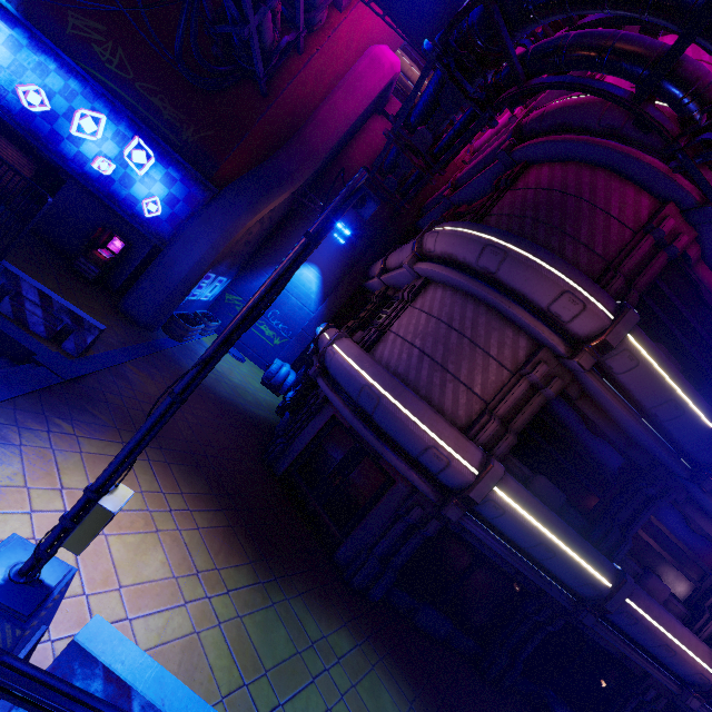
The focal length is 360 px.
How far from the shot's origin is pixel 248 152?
15.4m

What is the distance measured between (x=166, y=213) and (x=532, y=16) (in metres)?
12.5

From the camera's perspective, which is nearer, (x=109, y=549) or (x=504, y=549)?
(x=109, y=549)

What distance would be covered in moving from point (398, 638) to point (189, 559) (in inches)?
222

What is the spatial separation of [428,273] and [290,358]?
12.1m

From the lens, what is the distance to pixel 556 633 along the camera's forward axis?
10742 mm

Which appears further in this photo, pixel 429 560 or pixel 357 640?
pixel 429 560

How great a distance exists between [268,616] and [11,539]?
4387 millimetres

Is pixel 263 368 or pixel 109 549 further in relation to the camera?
pixel 263 368

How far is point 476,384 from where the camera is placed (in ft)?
30.0

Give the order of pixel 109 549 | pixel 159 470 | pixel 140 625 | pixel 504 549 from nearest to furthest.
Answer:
pixel 140 625 < pixel 109 549 < pixel 159 470 < pixel 504 549

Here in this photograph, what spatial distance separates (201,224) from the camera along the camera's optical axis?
512 inches

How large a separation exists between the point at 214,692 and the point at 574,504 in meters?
9.83

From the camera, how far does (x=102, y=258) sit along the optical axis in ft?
43.8

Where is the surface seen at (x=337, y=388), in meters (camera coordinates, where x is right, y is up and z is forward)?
(-0.52, -0.93, 10.12)

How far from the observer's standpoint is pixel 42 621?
3.40 meters

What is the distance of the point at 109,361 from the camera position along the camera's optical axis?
9.52 metres

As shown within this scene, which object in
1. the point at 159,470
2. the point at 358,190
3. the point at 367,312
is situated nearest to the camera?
the point at 358,190

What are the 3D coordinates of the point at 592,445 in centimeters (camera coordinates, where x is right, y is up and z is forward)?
(664, -251, 999)

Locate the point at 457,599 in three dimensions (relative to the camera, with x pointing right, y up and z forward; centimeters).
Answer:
(288, -688, 1007)

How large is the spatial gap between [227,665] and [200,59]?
15.8 metres

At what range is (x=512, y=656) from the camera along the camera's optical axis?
10133 millimetres

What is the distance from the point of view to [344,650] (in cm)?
690
